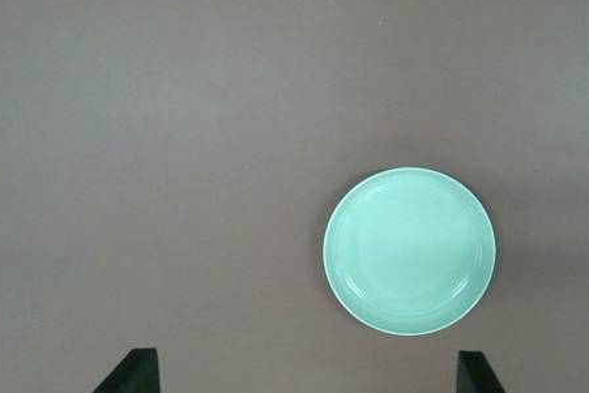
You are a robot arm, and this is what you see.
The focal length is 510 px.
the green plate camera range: 61.0 centimetres
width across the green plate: 19.9 centimetres
